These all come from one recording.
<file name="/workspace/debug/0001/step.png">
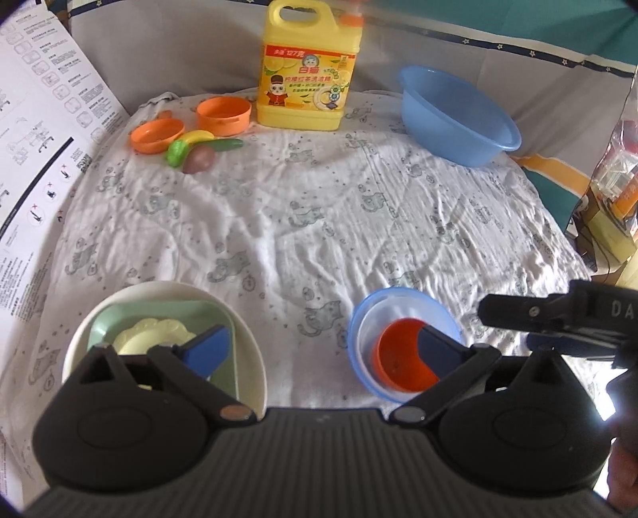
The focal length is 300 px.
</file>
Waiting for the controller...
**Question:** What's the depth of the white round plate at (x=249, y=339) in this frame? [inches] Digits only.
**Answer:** 8.9

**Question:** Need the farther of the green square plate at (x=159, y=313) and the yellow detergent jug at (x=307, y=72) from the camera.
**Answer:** yellow detergent jug

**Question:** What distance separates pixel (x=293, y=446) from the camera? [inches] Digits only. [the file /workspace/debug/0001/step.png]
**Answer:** 2.0

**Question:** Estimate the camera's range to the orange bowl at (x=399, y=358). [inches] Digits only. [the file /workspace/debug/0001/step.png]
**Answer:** 9.2

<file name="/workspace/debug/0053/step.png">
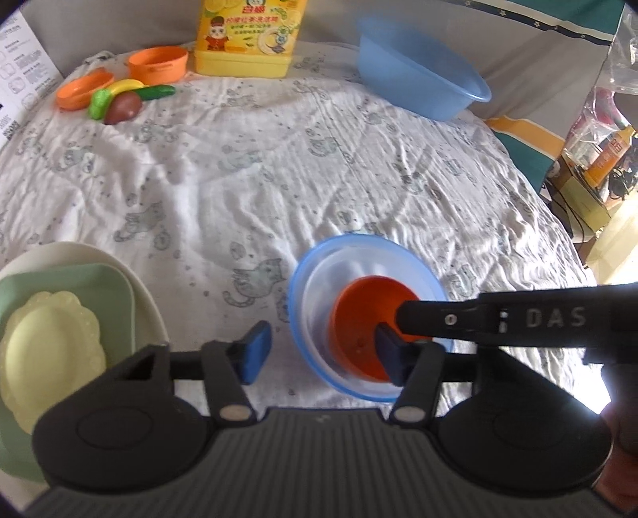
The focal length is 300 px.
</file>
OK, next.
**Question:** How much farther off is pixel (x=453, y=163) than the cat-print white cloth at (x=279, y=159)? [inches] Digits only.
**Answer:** 3.9

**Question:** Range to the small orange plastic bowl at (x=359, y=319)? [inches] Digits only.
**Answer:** 6.0

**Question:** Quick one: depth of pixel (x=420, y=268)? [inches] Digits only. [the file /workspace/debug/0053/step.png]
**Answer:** 7.0

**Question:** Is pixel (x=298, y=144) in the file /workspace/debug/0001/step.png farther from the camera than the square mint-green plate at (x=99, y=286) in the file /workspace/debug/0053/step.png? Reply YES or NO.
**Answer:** YES

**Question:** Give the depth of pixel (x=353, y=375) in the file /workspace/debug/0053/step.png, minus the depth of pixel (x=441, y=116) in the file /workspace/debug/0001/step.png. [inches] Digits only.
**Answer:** -10.7

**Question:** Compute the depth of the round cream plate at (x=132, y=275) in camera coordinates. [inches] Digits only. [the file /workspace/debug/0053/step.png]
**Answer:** 6.0

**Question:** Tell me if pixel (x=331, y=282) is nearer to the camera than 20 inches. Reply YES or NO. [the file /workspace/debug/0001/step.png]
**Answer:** YES

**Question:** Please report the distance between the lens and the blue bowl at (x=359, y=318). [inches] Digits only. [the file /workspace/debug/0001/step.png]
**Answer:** 9.1

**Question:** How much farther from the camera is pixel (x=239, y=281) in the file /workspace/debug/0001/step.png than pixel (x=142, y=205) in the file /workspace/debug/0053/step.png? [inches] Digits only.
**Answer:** 3.0

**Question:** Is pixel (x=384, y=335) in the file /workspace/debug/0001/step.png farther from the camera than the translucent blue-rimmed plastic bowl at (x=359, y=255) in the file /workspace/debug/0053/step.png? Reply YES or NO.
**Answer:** YES

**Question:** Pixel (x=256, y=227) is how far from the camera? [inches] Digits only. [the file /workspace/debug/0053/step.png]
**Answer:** 8.8

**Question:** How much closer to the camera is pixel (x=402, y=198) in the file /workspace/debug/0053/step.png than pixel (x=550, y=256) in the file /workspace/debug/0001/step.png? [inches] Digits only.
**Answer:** 3.6

